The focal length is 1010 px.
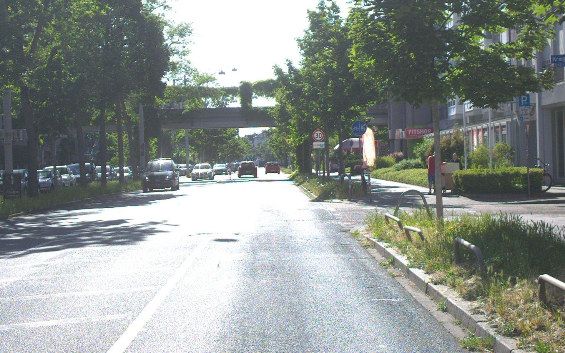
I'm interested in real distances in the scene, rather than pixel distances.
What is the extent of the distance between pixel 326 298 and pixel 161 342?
3.27m

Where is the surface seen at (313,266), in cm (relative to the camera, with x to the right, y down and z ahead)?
(48, 136, 1468)

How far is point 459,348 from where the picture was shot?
8.46m

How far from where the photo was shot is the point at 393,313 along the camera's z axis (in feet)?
33.4

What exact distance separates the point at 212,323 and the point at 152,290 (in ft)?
7.53

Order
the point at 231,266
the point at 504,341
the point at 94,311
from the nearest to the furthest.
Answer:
the point at 504,341, the point at 94,311, the point at 231,266

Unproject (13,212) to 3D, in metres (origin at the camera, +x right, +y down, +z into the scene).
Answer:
(-8.42, 1.25, 31.75)

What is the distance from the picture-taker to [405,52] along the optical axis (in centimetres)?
1557

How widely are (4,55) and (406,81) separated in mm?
19417

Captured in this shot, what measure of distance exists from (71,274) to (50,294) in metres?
2.14

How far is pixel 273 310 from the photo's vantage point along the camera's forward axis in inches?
408

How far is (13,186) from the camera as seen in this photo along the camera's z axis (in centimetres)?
3561

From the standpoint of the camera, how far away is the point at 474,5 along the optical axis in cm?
1638

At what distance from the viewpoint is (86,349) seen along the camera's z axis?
826 centimetres

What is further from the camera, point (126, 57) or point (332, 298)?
point (126, 57)

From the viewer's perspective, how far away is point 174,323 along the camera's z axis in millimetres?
9567

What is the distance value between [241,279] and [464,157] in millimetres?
26526

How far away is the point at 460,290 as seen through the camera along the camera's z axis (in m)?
10.9

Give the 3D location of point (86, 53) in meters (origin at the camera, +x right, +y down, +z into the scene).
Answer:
(-9.81, -6.00, 50.90)

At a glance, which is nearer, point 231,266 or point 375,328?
point 375,328

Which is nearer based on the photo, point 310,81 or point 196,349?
point 196,349

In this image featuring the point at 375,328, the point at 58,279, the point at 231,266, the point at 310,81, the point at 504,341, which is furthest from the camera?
the point at 310,81

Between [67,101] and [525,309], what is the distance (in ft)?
123
